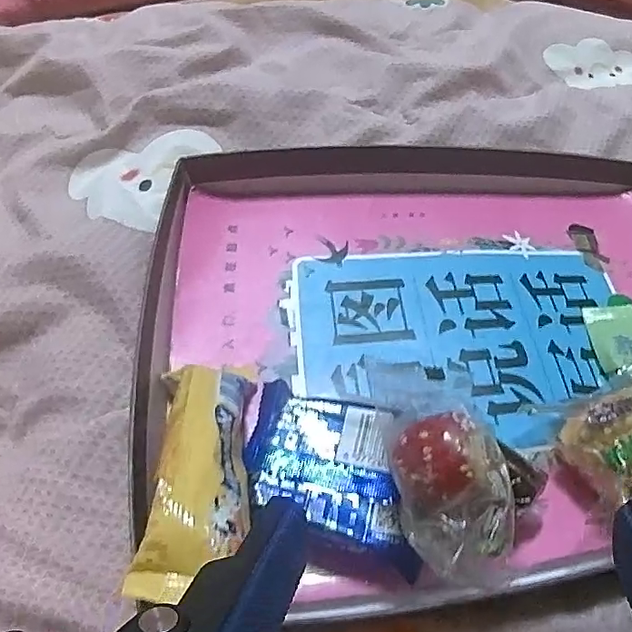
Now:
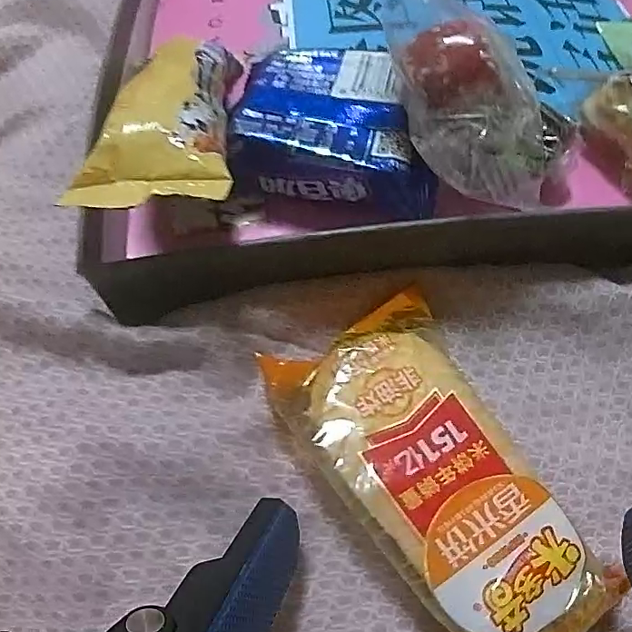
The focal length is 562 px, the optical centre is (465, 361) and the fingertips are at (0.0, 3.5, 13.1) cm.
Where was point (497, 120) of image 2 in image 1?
[472, 523]
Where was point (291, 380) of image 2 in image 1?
out of view
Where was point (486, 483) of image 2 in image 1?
out of view
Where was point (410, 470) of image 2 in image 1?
out of view
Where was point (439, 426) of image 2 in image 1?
out of view
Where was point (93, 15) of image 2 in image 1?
[115, 299]
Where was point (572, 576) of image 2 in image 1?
out of view
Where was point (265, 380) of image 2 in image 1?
out of view
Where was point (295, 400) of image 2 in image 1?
out of view
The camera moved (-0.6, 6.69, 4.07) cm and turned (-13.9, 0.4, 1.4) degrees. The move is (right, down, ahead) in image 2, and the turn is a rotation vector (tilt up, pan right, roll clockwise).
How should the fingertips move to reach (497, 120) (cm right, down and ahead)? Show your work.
Match in image 1: (472, 523)
Lens distortion: too large to triangulate
Depth ~ 13.6 cm
Right of the camera ~ 0.8 cm
Down from the camera ~ -6.3 cm
From the fingertips = (right, down, depth) - fingertips = (0.8, -6.3, 13.6) - (0.0, 3.5, 13.1) = (0.8, -9.8, 0.5) cm
Between the fingers? no
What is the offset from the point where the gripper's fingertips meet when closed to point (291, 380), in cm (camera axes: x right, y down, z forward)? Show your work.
Match in image 1: out of view, so can't triangulate
Depth ~ 12.3 cm
Right of the camera = (x - centre x) * depth / focal length = (291 - 465) * 12.3 / 562 = -3.8 cm
Down from the camera = (y - centre y) * depth / focal length = (380 - 361) * 12.3 / 562 = 0.4 cm
From the fingertips = (right, down, depth) - fingertips = (-3.8, 0.4, 12.3) - (0.0, 3.5, 13.1) = (-3.8, -3.1, -0.8) cm
Between the fingers? no
